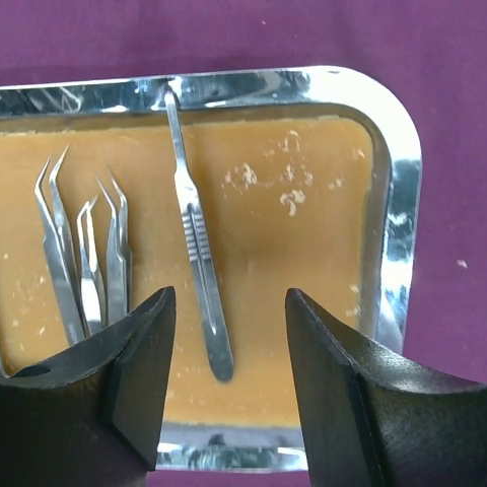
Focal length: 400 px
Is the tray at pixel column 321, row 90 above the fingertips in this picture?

Yes.

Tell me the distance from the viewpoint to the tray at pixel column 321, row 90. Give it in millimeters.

143 millimeters.

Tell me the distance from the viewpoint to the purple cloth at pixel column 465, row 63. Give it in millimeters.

146 millimeters.

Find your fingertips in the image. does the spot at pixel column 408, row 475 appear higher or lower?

Lower.

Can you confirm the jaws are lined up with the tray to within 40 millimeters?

No.

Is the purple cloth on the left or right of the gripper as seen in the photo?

Right.

